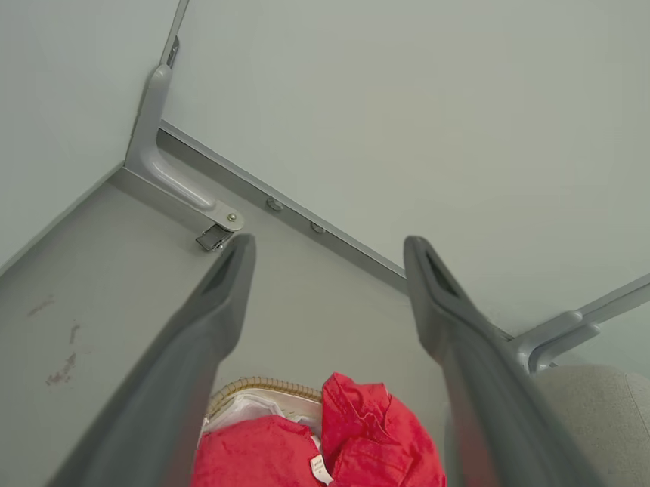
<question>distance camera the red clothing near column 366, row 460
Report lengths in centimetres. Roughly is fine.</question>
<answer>43 centimetres</answer>
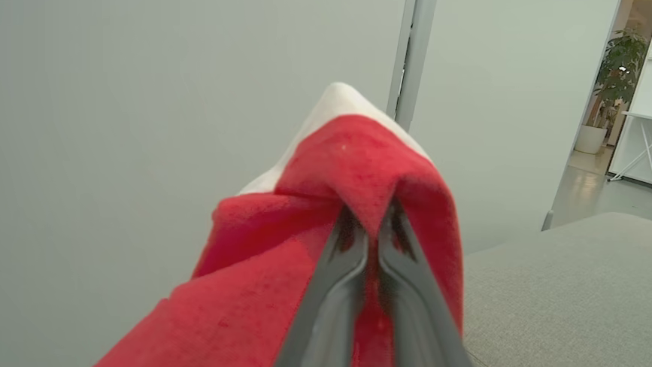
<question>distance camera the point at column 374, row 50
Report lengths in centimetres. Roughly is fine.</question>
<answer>71 centimetres</answer>
